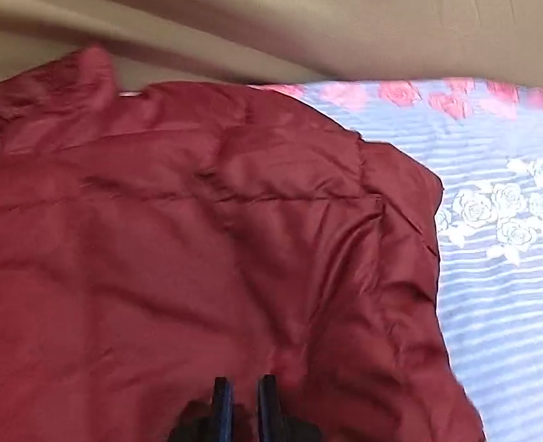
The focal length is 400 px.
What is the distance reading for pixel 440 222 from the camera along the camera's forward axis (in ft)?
0.69

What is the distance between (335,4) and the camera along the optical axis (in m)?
0.24

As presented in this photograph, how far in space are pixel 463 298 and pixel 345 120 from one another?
143 millimetres

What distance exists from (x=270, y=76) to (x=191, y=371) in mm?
228

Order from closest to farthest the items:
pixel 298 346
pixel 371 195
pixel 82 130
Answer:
pixel 298 346, pixel 371 195, pixel 82 130

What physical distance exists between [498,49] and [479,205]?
0.514 feet

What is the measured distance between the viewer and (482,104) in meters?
0.27

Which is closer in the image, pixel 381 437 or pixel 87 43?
pixel 381 437

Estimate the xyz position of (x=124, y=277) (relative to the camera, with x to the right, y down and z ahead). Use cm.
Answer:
(-5.7, 2.1, 14.8)

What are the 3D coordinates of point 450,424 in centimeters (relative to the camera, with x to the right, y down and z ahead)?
(6.3, 6.7, 11.5)

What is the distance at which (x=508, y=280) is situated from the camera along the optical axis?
18.2cm

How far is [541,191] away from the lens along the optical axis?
0.22 meters

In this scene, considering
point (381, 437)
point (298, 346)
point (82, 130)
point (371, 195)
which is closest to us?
point (381, 437)

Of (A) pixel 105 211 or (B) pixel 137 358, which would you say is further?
(A) pixel 105 211

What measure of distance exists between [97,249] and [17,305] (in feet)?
0.14

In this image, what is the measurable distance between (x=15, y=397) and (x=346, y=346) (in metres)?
0.13

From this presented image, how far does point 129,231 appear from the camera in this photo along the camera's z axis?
6.22 inches

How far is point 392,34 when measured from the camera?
264mm

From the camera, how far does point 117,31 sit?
245 millimetres

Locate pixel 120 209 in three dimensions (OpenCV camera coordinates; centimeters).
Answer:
(-6.4, -0.6, 16.5)

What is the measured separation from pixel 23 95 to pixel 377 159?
0.843 ft

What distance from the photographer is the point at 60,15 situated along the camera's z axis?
226 mm

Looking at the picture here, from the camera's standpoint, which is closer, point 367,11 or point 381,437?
point 381,437
